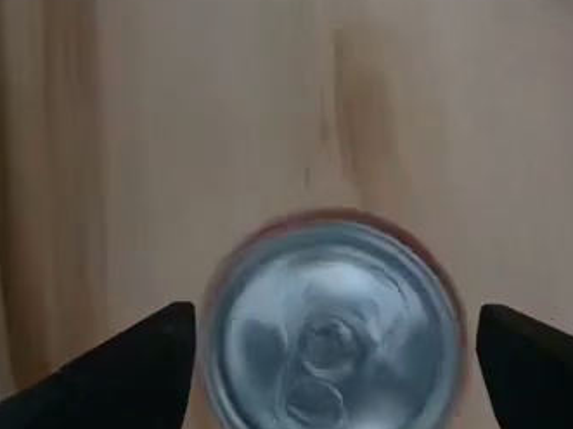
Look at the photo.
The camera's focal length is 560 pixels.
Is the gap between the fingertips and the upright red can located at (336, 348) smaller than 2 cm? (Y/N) Y
